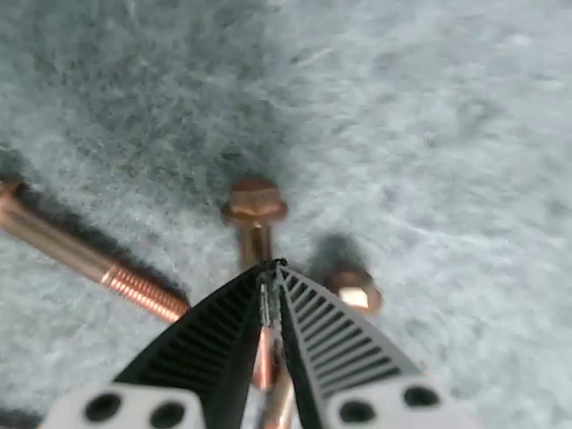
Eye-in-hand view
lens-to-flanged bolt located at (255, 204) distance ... 0.113 m
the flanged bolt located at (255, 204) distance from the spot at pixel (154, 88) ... 0.041 m
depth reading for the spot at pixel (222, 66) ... 0.108 m
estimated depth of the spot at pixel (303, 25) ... 0.107 m
